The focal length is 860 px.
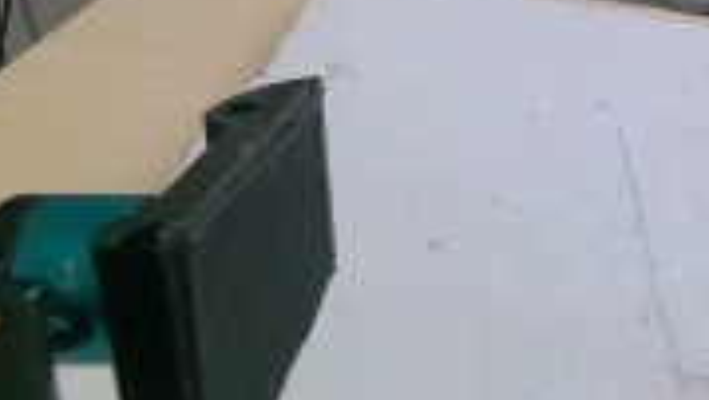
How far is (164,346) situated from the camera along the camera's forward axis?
75 millimetres

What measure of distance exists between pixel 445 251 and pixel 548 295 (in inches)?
1.24

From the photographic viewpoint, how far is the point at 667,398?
0.642 ft

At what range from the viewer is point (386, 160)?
279 mm

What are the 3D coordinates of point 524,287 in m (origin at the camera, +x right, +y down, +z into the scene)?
(0.045, 0.023, 0.228)

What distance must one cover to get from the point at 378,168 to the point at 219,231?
19.8 centimetres

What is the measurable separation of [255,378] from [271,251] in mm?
12

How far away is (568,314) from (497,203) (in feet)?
0.17

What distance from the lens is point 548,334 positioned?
213mm

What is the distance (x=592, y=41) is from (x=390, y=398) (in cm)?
23.5

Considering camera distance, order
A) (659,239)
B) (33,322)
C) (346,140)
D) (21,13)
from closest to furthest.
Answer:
(33,322) < (659,239) < (346,140) < (21,13)

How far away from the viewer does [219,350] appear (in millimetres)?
79

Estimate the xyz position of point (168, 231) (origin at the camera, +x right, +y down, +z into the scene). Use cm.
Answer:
(-1.4, 0.2, 7.3)

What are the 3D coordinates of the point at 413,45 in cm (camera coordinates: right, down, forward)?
(2.5, -6.4, 35.8)

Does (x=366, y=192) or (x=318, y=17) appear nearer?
(x=366, y=192)

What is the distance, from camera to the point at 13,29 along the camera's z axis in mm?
1859

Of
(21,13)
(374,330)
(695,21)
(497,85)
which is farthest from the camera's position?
(21,13)

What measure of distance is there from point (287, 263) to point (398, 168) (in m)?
0.18

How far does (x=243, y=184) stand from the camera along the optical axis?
8.3 cm

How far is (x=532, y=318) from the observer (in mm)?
218

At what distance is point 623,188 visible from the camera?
27.3 centimetres

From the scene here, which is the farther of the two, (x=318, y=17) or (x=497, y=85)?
(x=318, y=17)

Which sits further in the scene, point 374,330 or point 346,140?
point 346,140
